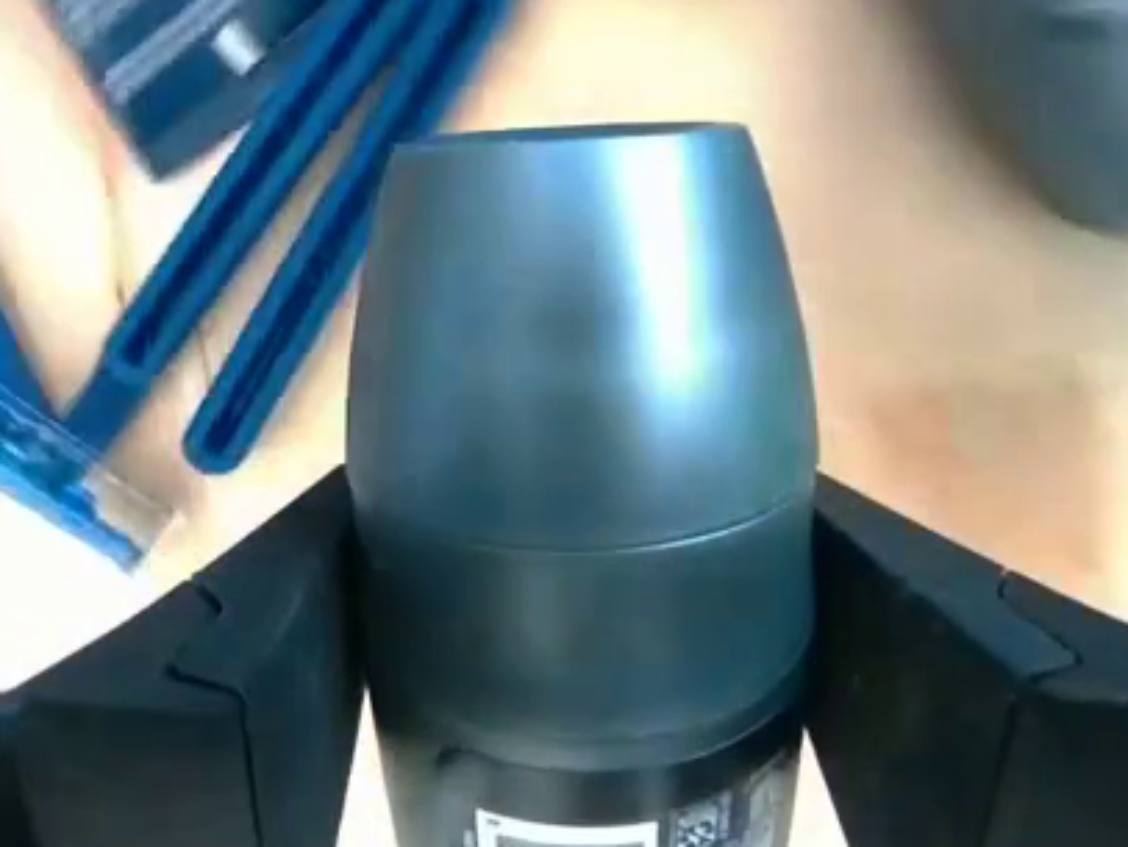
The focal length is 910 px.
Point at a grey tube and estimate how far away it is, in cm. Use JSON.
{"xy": [579, 462], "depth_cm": 7.1}
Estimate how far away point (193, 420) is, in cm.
14.6
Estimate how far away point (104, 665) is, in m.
0.061
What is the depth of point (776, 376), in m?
0.077
